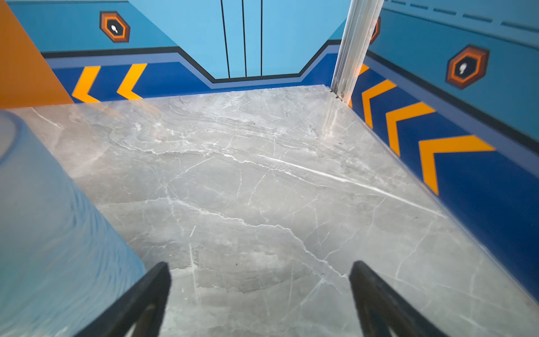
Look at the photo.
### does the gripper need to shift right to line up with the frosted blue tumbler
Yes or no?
No

